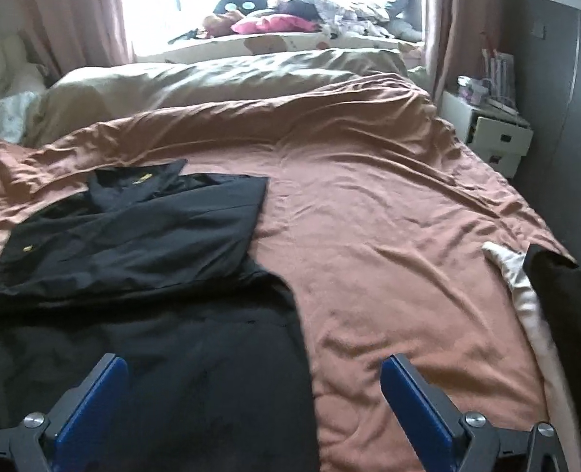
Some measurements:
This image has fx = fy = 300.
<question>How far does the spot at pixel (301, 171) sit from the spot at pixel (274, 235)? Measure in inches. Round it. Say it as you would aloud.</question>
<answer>nine inches</answer>
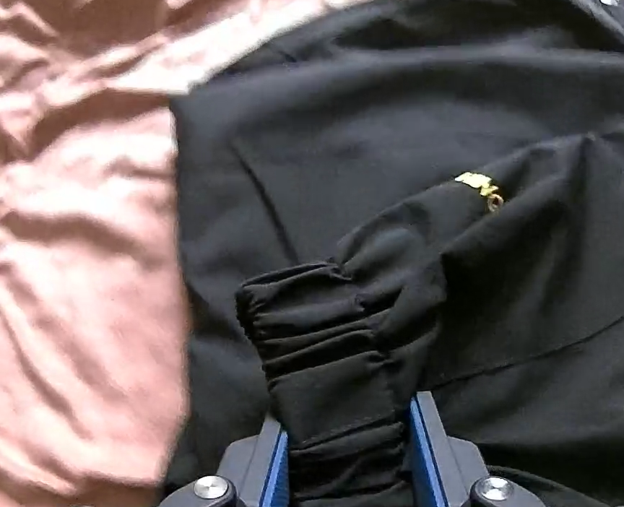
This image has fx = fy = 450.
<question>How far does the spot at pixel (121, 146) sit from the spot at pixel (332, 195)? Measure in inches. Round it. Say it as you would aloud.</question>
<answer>seven inches</answer>
